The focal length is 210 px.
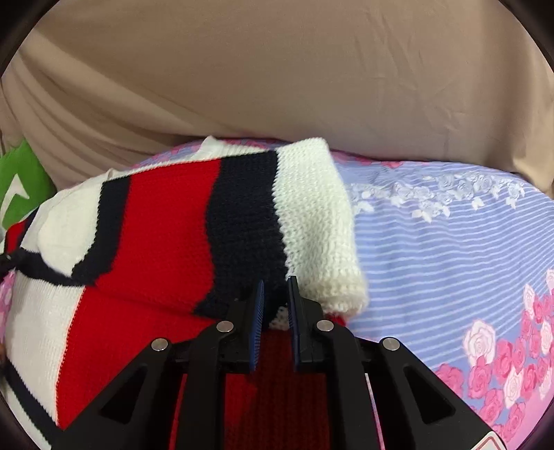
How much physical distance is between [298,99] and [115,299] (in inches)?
8.88

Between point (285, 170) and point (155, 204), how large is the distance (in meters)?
0.10

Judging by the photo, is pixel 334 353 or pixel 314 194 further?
pixel 314 194

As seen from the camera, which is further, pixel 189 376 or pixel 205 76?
pixel 205 76

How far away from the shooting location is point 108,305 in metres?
0.11

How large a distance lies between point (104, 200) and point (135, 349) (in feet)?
0.48

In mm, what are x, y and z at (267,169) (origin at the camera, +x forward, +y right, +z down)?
(163, -8, -49)

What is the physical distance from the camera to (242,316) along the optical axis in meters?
0.08

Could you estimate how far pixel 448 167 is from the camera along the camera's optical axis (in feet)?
0.61

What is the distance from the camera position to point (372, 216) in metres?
0.14

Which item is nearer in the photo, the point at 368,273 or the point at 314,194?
the point at 368,273

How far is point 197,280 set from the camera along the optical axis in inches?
4.53

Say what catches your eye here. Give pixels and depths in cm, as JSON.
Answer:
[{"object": "beige draped cloth", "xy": [277, 69], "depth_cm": 14.9}, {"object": "sleeve", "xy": [311, 215], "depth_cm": 12.6}, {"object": "lilac striped sheet", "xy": [450, 242], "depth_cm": 11.2}, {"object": "sweater", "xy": [149, 235], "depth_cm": 13.5}]

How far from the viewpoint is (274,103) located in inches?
7.21

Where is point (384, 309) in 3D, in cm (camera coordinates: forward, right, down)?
(9.8, 5.6, 4.1)

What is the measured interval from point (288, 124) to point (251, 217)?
0.413ft

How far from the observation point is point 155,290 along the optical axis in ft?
0.36

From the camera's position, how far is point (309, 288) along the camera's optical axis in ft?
0.33
